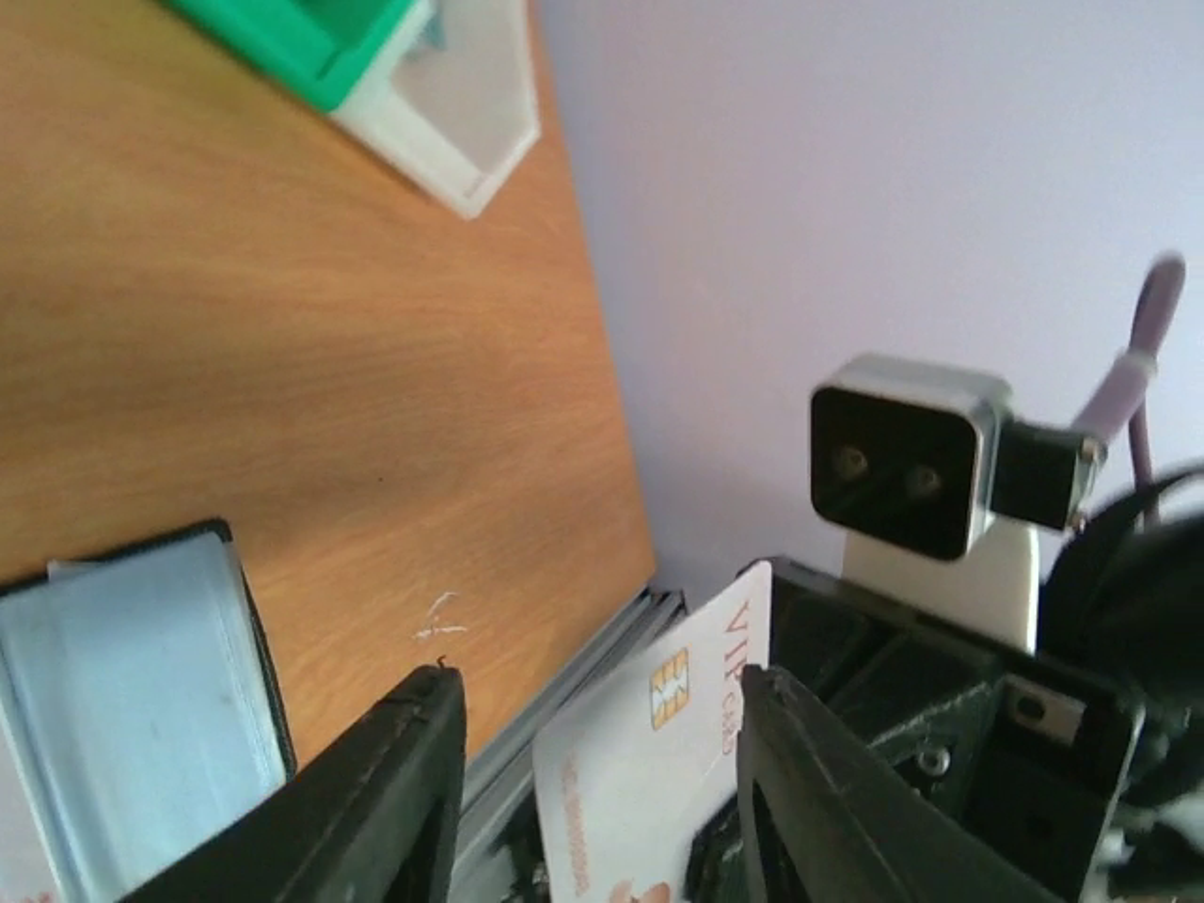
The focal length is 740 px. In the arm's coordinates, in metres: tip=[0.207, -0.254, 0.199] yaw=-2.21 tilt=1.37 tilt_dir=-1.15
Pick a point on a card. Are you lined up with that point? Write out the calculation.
Card: at (636, 757)
Where the gripper would land if lowered straight down: (573, 709)
Error right in the picture ≈ 0.020 m
Error up in the picture ≈ -0.003 m
Picture right, in the arm's axes = (cos(yaw), sin(yaw)) = (cos(-2.21), sin(-2.21)) = (-0.597, -0.803)
Picture up, in the arm's axes = (-sin(yaw), cos(yaw)) = (0.803, -0.597)
Move = error right · picture right + error up · picture up = 0.020 · (-0.597, -0.803) + (-0.003) · (0.803, -0.597) = (-0.014, -0.014) m
Goal = tip + move = (0.207, -0.254) + (-0.014, -0.014) = (0.193, -0.268) m
Length of the move = √((-0.014)² + (-0.014)²) = 0.01980 m
Lined up (within 0.02 m)? 0.01980 < 0.02, so yes
